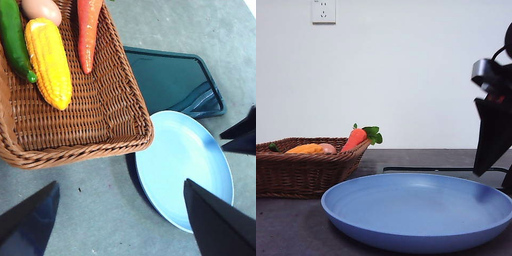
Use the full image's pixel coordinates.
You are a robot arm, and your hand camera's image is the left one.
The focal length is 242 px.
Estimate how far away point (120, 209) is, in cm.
32.8
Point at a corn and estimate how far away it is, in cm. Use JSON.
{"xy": [49, 61], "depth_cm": 30.4}
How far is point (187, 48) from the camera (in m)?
0.60
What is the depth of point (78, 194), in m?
0.31
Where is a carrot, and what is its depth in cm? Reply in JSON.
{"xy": [87, 32], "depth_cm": 37.3}
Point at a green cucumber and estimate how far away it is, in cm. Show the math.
Location: (13, 37)
Edge pixels: (3, 44), (24, 39)
Apparent size = sqrt((24 - 3)^2 + (44 - 39)^2) = 22 px
Physical size ≈ 2.7 cm
Depth = focal length * physical size / apparent size = 242 * 2.7 / 22 = 29.7 cm
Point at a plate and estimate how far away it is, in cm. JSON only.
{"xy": [182, 166], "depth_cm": 41.8}
